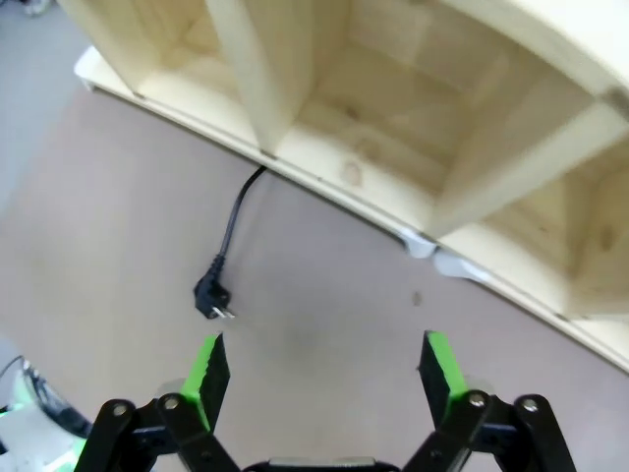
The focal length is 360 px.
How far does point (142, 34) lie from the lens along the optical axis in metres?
0.316

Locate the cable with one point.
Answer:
[236,213]

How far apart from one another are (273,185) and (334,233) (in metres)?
0.093

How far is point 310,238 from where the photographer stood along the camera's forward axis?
40.8cm

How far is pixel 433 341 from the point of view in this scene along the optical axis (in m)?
0.123

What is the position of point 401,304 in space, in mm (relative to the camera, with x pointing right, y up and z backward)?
(99, -69, -395)

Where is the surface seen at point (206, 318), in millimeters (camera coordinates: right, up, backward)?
(-119, -82, -373)

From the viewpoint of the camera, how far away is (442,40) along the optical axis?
310 mm

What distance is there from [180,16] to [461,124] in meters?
0.359

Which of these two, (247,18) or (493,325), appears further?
(493,325)

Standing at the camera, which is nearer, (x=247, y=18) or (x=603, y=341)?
(x=247, y=18)

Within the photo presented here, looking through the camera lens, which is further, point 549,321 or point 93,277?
point 93,277

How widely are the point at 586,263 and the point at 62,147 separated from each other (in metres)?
0.724

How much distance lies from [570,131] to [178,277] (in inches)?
15.80

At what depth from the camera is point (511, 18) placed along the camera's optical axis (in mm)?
92

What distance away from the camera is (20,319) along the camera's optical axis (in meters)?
0.388

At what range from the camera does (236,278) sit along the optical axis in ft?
1.313

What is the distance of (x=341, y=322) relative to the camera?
0.392 metres
